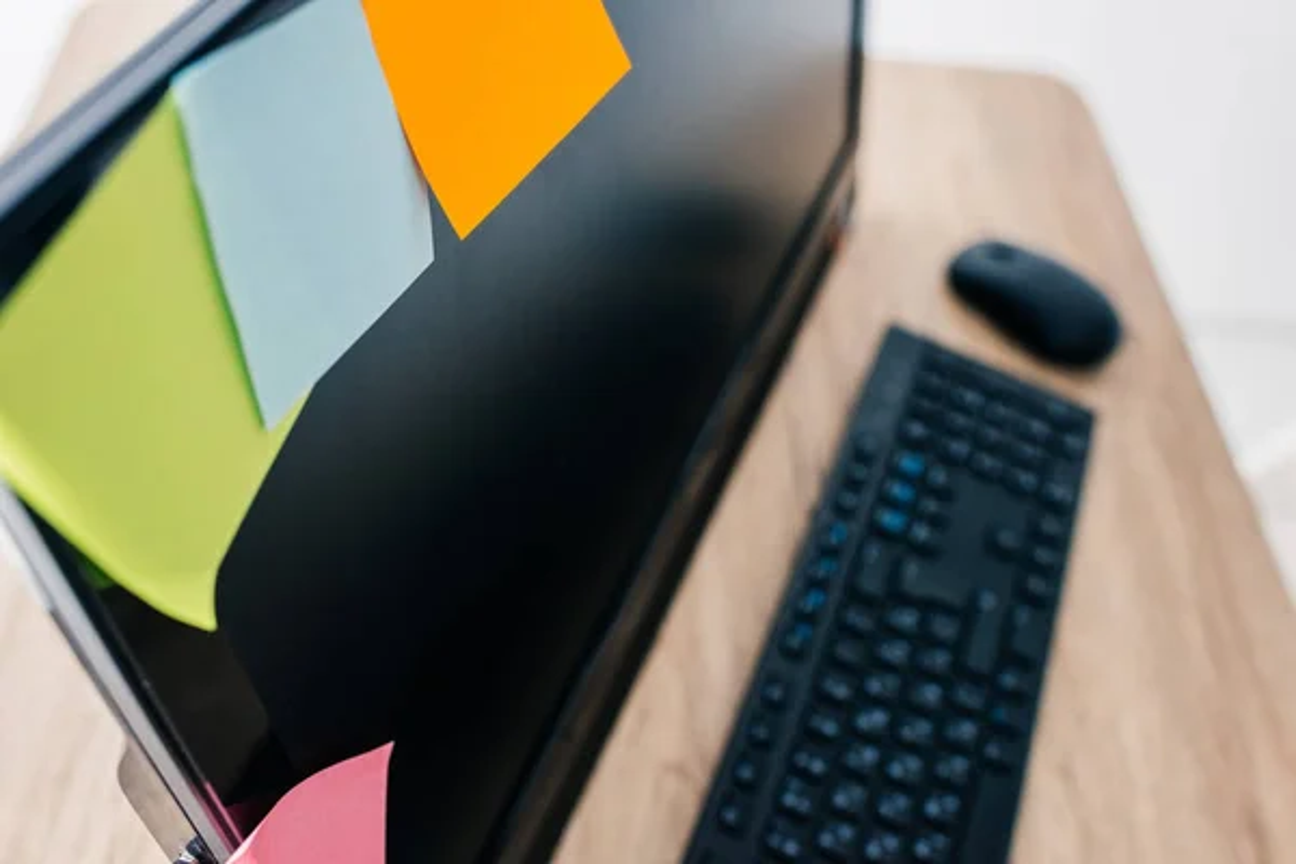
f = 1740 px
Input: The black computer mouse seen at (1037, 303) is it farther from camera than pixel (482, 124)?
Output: yes
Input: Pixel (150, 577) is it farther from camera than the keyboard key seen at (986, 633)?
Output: no
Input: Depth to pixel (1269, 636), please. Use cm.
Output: about 87.8 cm
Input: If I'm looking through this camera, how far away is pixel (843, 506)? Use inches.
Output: about 35.1 in
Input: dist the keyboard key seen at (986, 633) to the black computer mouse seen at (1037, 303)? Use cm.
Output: about 22.7 cm
